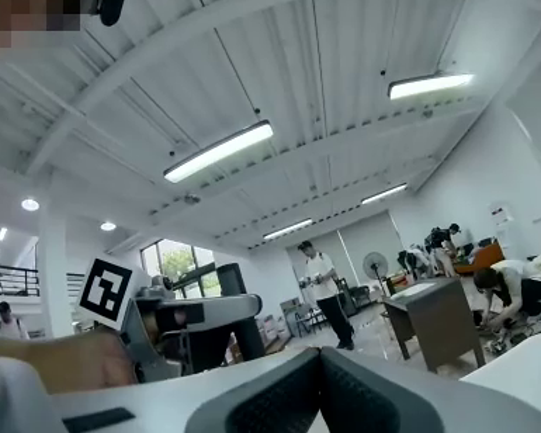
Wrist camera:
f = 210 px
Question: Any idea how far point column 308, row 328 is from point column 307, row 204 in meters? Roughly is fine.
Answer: around 3.0 meters

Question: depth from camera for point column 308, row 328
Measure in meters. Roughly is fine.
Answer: around 4.7 meters

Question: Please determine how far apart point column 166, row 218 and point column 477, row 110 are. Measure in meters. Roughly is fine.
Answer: around 5.0 meters

